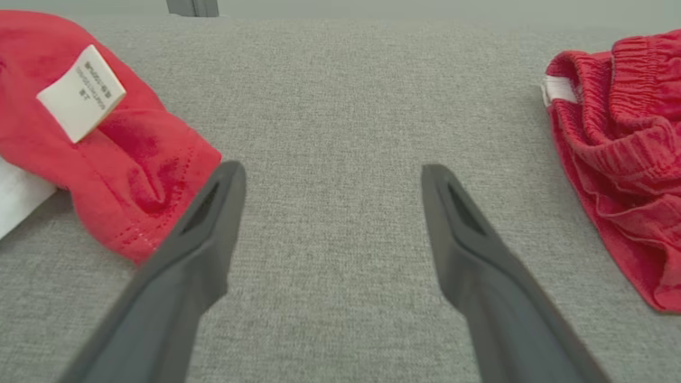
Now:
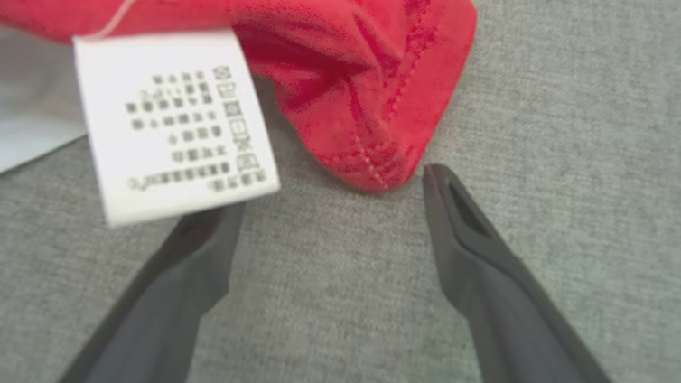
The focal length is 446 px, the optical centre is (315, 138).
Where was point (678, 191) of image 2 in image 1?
[360, 256]
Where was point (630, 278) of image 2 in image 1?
[324, 311]
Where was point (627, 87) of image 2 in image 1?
[336, 200]
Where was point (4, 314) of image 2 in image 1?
out of view
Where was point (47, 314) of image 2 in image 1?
out of view
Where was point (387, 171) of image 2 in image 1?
hidden
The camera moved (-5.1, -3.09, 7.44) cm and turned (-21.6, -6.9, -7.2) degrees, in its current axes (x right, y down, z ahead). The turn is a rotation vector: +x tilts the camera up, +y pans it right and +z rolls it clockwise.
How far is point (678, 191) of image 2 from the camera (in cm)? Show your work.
Match in image 1: (360, 256)
Lens distortion: too large to triangulate
Depth by eye ≈ 10.7 cm
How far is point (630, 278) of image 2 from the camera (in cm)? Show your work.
Match in image 1: (324, 311)
Lens distortion: small
Corrected for the turn = (324, 311) rotated by (21.6, 6.9, 7.2) degrees = (366, 139)
Shift in x = 366 − 630 = -264 px
Pixels from centre = 366 − 315 = 51 px
Depth = (focal length × move right − pixels from centre × move ahead) / shift = (446 × (-5.1) − 51 × 7.44) / (-264) = (-2274.6 − 379.44) / (-264) = -2654.04 / (-264) = 10.1 cm
